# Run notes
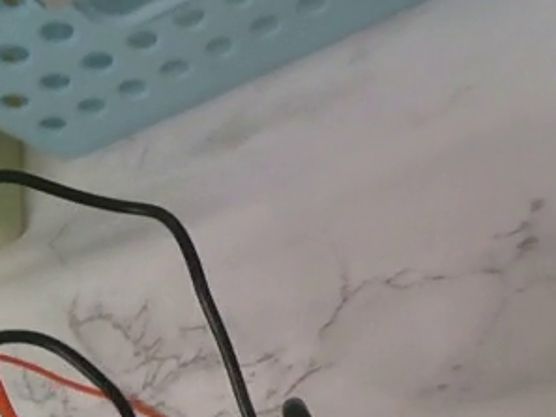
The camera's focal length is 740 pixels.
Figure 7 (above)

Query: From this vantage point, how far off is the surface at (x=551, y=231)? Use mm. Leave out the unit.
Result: 174
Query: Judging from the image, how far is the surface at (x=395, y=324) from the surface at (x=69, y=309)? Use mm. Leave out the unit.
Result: 109
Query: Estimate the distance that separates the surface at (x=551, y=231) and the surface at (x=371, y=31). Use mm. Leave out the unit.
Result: 84
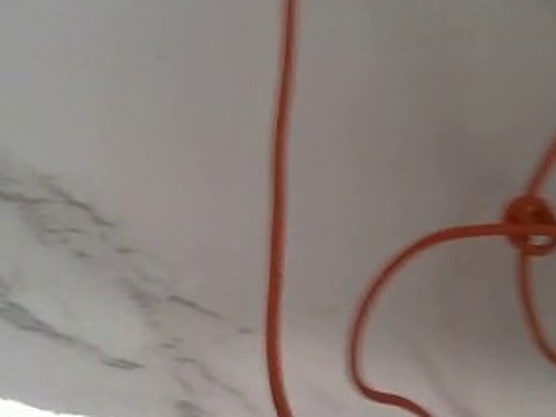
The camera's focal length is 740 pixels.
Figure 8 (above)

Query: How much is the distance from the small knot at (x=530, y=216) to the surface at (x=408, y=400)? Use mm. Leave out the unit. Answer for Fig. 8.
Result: 41
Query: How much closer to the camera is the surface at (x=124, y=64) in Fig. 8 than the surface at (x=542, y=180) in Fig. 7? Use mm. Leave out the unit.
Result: 45
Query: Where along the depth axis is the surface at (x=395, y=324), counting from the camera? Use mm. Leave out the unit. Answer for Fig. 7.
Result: 185
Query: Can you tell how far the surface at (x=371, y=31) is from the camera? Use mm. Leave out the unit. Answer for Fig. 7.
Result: 221
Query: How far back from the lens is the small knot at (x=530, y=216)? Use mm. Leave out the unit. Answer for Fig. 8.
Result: 127
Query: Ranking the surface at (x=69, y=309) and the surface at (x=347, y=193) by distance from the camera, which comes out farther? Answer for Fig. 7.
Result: surface at (x=69, y=309)
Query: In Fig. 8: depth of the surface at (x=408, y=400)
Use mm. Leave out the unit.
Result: 134
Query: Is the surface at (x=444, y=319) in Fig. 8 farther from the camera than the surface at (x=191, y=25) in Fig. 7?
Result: No.
